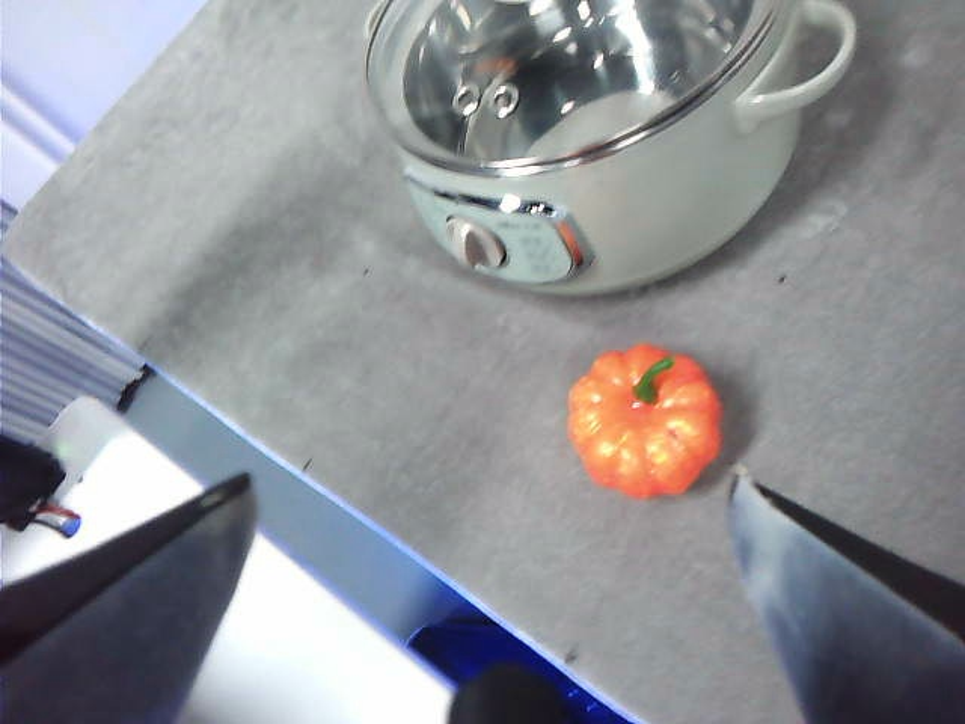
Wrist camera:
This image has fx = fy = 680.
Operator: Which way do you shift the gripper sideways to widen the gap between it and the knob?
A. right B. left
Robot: A
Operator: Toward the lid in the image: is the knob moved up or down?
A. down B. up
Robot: B
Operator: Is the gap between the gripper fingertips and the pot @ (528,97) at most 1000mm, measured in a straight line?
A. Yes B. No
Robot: A
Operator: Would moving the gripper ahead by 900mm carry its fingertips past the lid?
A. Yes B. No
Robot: A
